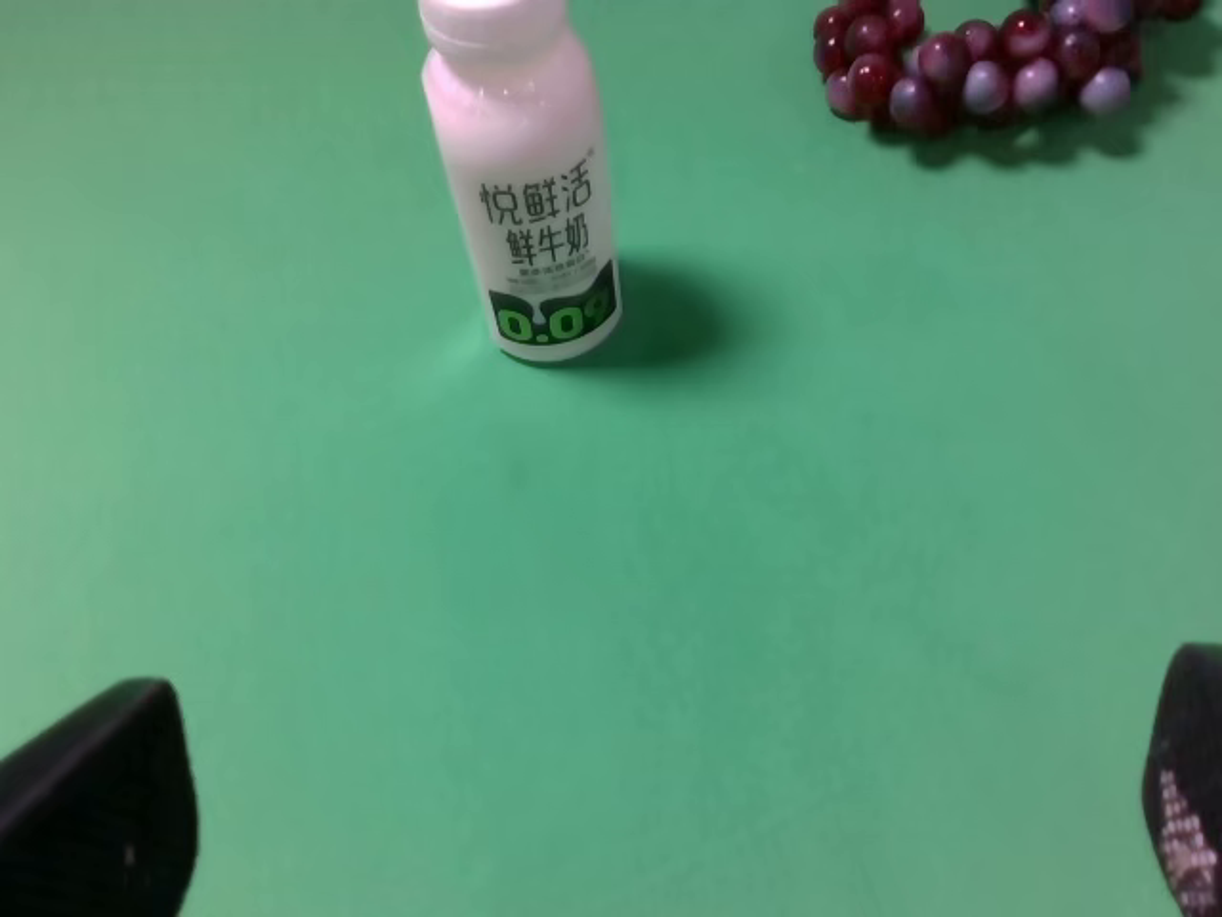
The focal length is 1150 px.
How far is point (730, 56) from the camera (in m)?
0.491
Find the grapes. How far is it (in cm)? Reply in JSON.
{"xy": [993, 58], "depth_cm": 41.6}
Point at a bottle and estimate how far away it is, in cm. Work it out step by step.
Location: (520, 182)
Opposite edges: (452, 190), (605, 156)
Apparent span = sqrt((605 - 452)**2 + (190 - 156)**2) = 157 px
Actual span ~ 4.7 cm
Depth = focal length * actual span / apparent span = 1150 * 4.7 / 157 = 34.4 cm
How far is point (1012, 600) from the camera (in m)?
0.338
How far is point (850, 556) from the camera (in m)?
0.349
